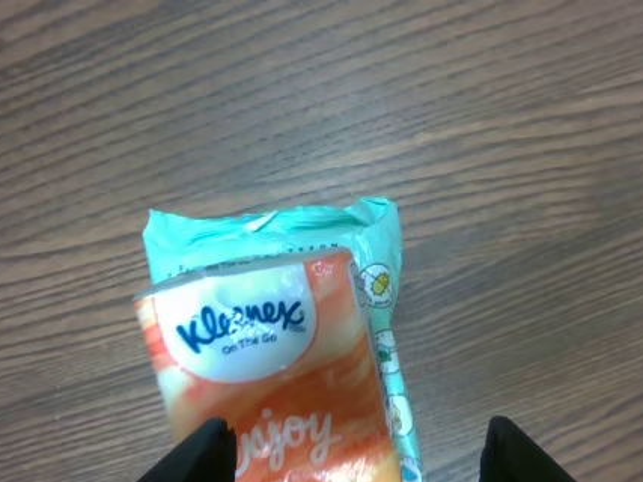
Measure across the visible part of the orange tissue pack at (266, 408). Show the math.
Actual size ≈ 5.1 cm
Opposite edges: (172, 429), (380, 385)
Size in pixels = √((380 − 172)² + (429 − 385)²) = 213 px
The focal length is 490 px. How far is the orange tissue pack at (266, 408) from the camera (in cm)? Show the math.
Distance = focal length × actual size ÷ size in pixels = 490 × 5.1 ÷ 213 = 11.7 cm
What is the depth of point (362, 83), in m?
0.25
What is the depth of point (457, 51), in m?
0.26
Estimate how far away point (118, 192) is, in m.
0.24
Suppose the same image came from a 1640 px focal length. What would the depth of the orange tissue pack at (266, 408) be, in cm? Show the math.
Distance = focal length × actual size ÷ size in pixels = 1640 × 5.1 ÷ 213 = 39.3 cm
